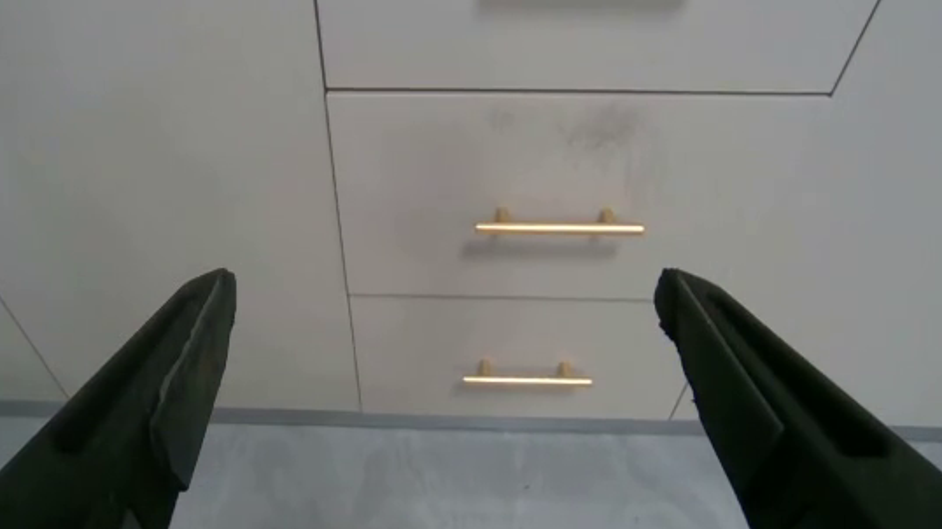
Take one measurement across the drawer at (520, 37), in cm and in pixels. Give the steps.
Real size ≈ 40.6 cm
Endpoints: (323, 37), (857, 37)
Size in the image = 857 - 323 = 534 px
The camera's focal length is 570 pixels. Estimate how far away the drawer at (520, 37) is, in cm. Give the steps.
Depth = focal length * real size / size in the image = 570 * 40.6 / 534 = 43.3 cm
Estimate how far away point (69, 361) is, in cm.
70.6
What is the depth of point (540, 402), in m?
0.77
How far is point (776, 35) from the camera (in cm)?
43.2
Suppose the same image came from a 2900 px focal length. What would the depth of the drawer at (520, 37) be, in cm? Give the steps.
Depth = focal length * real size / size in the image = 2900 * 40.6 / 534 = 220.5 cm
